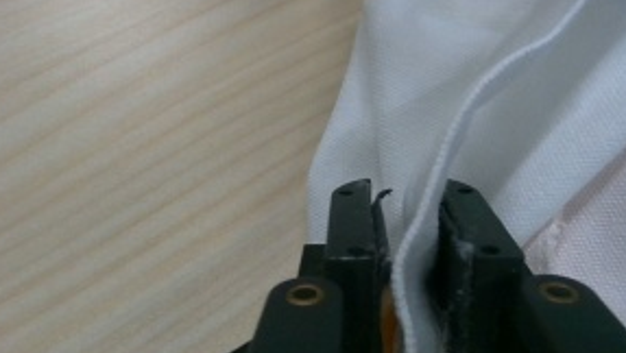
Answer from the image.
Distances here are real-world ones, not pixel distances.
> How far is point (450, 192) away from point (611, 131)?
60 millimetres.
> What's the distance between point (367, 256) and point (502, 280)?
23 millimetres.
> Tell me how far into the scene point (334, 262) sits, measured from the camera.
79 millimetres.
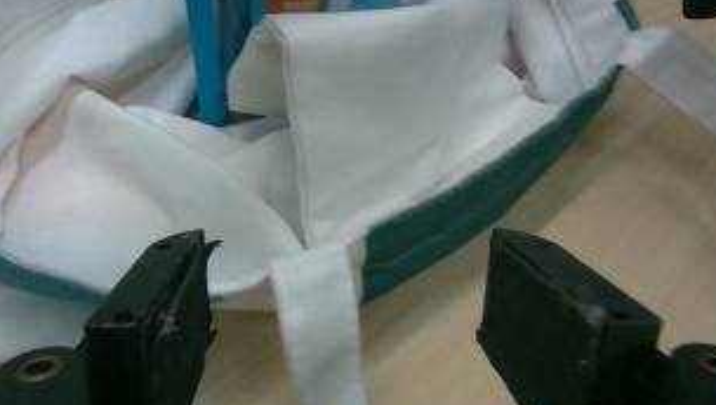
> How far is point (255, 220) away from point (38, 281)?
75 millimetres.
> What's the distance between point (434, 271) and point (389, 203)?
36 millimetres.
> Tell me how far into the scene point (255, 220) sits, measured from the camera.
189 millimetres.
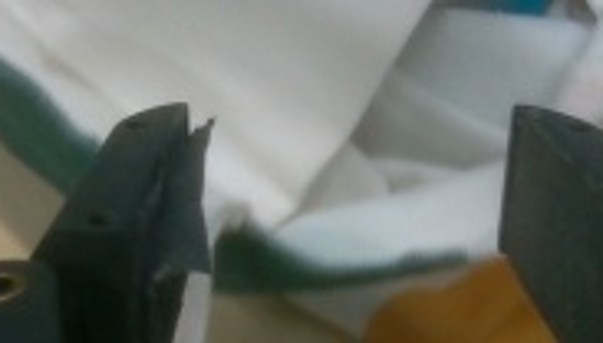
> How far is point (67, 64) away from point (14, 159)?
32 millimetres.
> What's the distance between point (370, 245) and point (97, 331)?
93 millimetres.
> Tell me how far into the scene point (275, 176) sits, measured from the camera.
189 millimetres.
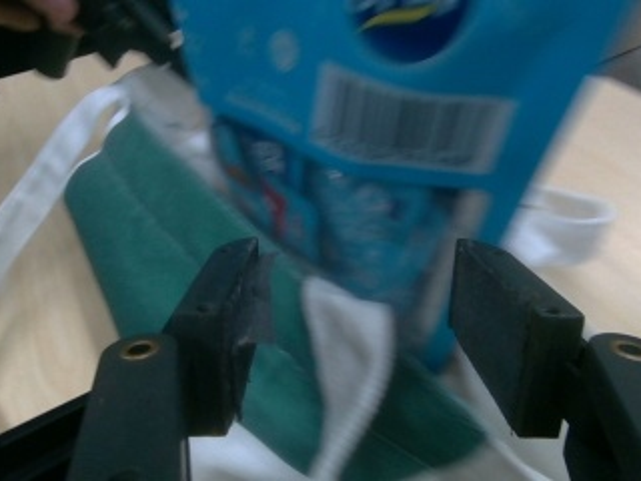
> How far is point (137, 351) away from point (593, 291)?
293 millimetres.
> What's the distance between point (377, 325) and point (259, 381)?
73 millimetres.
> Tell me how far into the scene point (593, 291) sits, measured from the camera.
279 millimetres.
